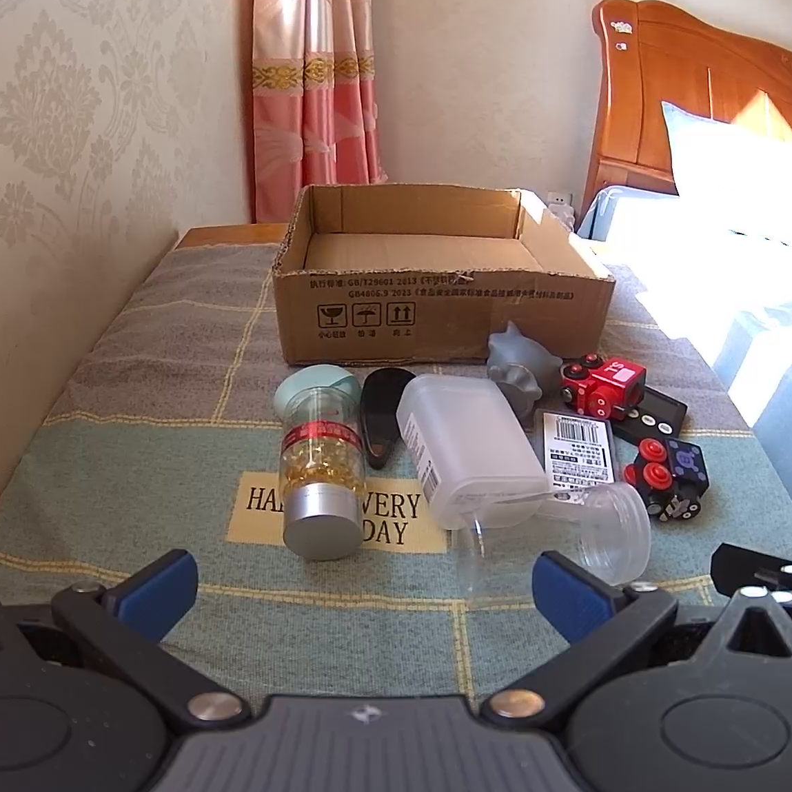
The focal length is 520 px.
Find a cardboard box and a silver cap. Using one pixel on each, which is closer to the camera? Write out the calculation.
Cardboard box: pixel (380, 273), depth ≈ 33.6 cm
Silver cap: pixel (323, 522), depth ≈ 24.3 cm
Compare the depths: 24.3 < 33.6
Closer to the camera: silver cap
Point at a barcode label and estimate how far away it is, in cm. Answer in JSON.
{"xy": [576, 441], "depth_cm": 31.5}
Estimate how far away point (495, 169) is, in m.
1.434
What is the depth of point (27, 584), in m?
0.241
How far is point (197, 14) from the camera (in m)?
0.530
